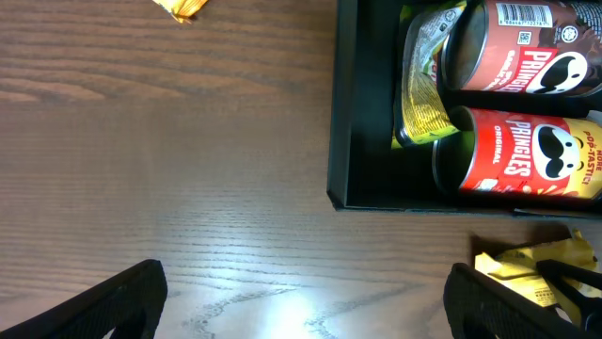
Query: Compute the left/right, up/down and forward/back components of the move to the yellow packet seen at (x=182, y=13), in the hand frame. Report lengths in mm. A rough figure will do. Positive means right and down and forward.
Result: [-102, -78, +217]
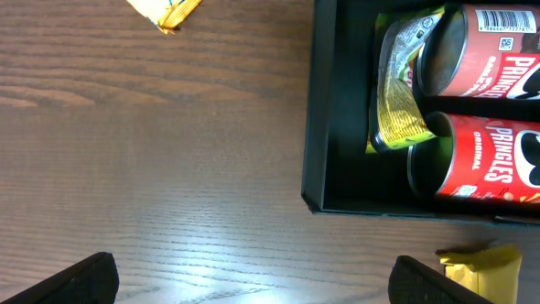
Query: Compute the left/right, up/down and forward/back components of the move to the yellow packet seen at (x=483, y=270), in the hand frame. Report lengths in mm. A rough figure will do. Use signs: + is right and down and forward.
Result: [+195, +115, +112]
